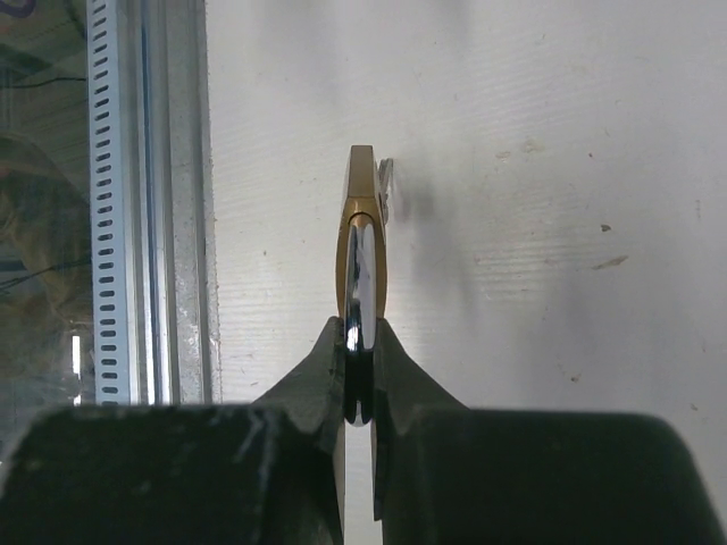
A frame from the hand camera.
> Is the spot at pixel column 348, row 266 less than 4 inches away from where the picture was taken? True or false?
False
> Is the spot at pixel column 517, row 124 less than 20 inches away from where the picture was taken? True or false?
True
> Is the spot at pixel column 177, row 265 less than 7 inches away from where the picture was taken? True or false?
False
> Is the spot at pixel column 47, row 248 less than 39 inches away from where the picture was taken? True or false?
True
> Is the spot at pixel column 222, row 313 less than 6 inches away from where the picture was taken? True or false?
False
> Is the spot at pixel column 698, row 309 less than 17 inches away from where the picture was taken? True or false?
True
